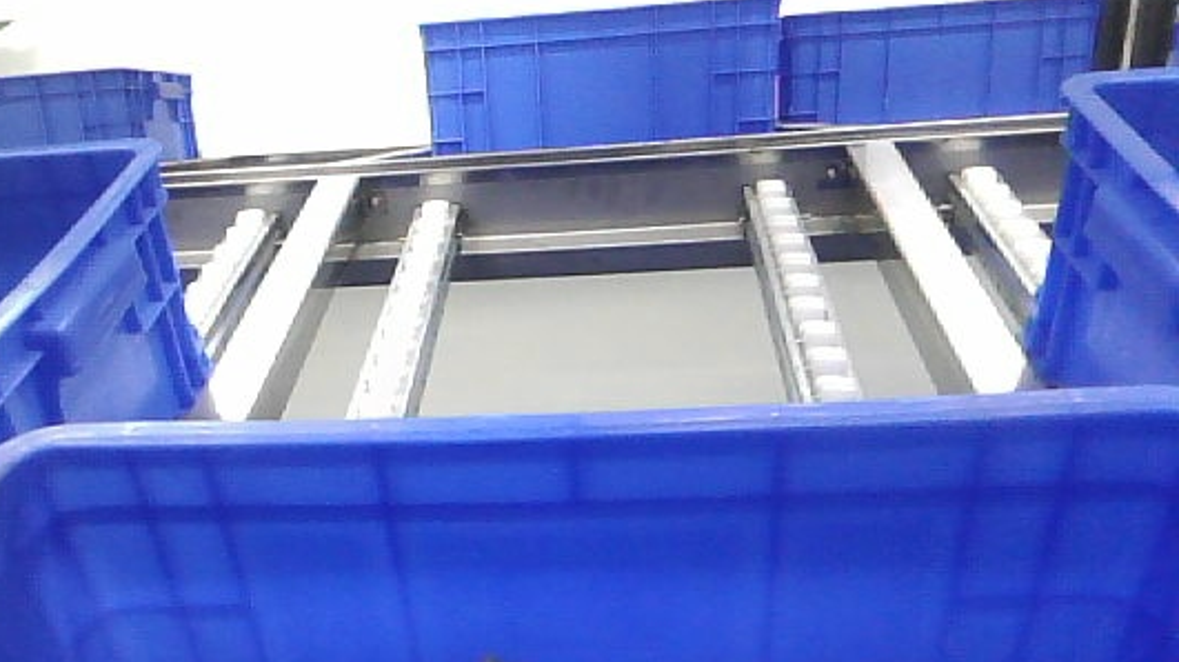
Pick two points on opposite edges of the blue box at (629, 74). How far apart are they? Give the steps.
Real size ≈ 42.6 cm
Endpoints: (429, 92), (778, 62)
Size in the image = √((778 − 429)² + (92 − 62)²) = 350 px
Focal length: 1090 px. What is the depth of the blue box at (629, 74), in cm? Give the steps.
Distance from the camera = focal length × real size / size in the image = 1090 × 42.6 / 350 = 132.7 cm
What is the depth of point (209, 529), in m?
0.42
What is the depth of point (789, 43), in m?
1.65
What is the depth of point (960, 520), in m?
0.38
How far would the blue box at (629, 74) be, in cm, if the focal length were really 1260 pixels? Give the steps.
Distance from the camera = focal length × real size / size in the image = 1260 × 42.6 / 350 = 153.4 cm
